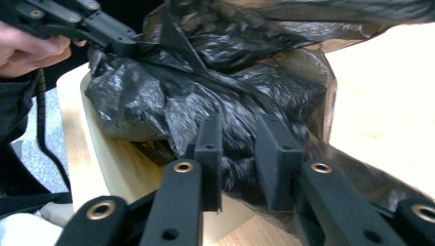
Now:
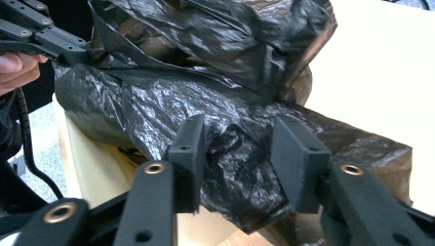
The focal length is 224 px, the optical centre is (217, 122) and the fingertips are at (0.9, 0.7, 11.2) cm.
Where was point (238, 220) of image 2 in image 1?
[247, 197]
